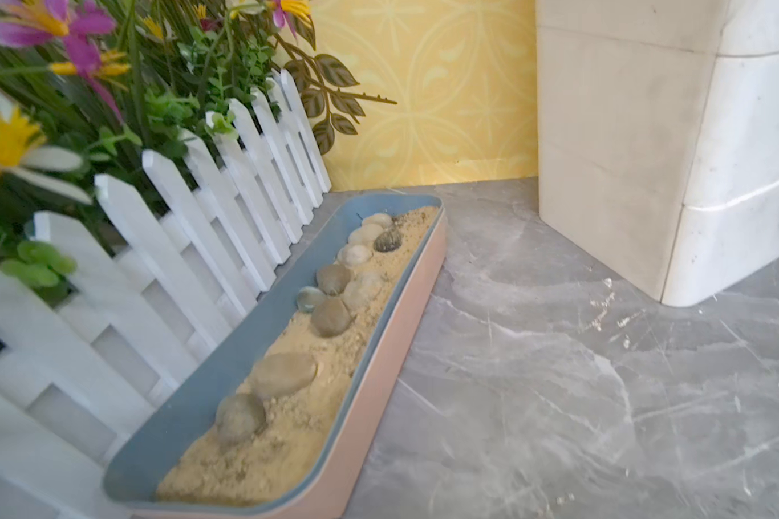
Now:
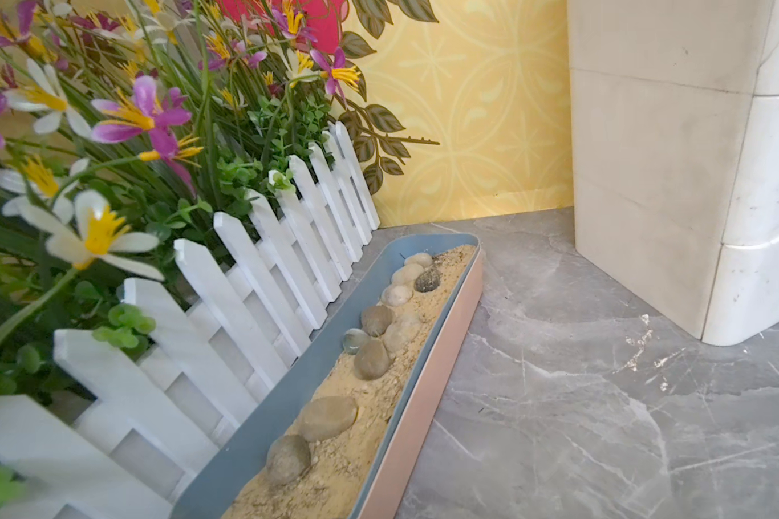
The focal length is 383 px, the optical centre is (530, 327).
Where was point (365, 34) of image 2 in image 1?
out of view
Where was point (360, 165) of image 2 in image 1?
[309, 120]
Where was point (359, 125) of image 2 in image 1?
[307, 76]
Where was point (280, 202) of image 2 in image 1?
[220, 149]
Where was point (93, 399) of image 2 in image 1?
[1, 347]
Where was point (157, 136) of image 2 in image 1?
[72, 44]
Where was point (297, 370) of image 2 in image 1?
[244, 329]
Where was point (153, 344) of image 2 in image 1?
[73, 292]
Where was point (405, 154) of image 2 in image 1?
[359, 112]
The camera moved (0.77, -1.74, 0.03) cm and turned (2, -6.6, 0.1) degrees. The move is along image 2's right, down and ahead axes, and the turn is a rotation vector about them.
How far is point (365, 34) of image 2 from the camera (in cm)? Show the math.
Same point in image 1: out of view, so can't triangulate
Depth by eye ≈ 40.0 cm
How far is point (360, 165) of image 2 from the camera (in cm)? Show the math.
Same point in image 1: (309, 120)
Lens distortion: small, but non-square pixels can throw off triangulation
Depth by eye ≈ 47.7 cm
